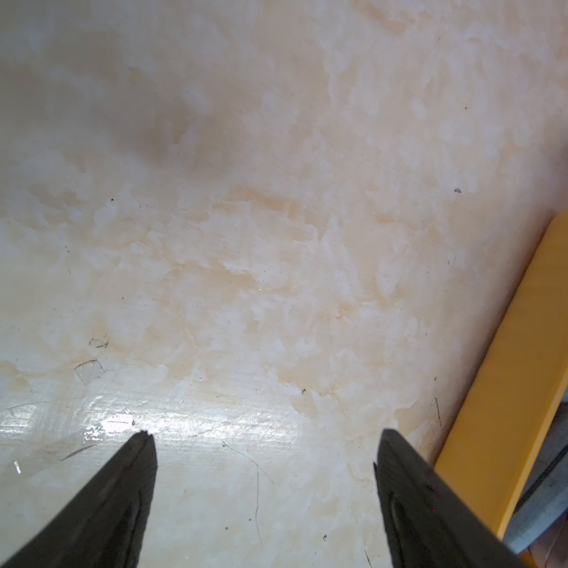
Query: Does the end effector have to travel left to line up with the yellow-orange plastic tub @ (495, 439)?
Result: Nope
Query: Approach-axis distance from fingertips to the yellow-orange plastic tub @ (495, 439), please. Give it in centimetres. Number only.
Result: 11.0
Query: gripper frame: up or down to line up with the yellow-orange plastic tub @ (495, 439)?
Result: down
